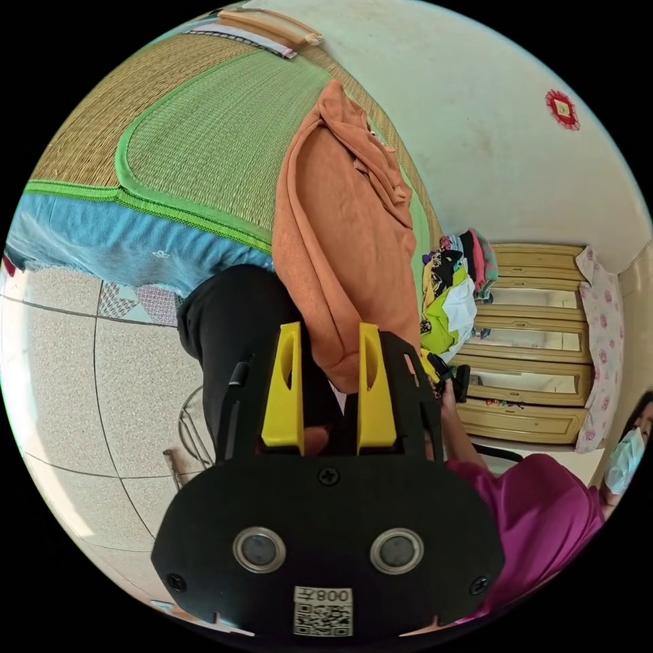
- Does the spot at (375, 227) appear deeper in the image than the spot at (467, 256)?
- No.
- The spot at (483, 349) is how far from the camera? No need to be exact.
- I'd say 142 cm.
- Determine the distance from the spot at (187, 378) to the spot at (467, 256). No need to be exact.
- Looks like 183 cm.
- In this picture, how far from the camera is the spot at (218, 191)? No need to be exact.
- Maybe 17 cm.
